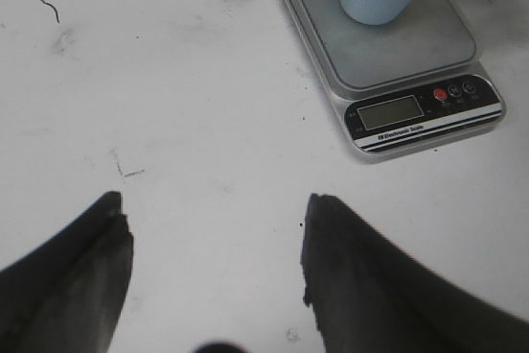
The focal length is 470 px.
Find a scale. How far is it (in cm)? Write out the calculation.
Pixel: (408, 87)
Edge pixels: (321, 81), (462, 16)
Span in the image = √((462 − 321)² + (81 − 16)²) = 155 px
Physical span ≈ 14.5 cm
Depth = focal length × physical span / span in the image = 470 × 14.5 / 155 = 44.0 cm
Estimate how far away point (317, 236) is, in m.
0.11
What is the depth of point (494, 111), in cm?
40.9
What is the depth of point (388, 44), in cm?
41.5
